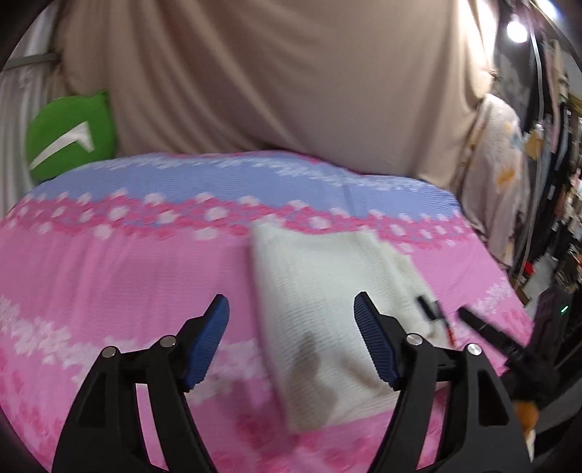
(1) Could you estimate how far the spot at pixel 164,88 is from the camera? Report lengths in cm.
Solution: Approximately 45.4 centimetres
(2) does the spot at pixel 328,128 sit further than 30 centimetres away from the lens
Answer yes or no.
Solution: Yes
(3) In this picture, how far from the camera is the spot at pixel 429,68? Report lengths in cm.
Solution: Approximately 45.6 centimetres
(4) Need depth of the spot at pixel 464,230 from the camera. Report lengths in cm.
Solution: Approximately 58.0 centimetres
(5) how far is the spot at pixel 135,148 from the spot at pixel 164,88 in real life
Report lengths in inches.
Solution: Approximately 8.6 inches
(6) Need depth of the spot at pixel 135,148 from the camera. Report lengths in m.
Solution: Approximately 0.555 metres
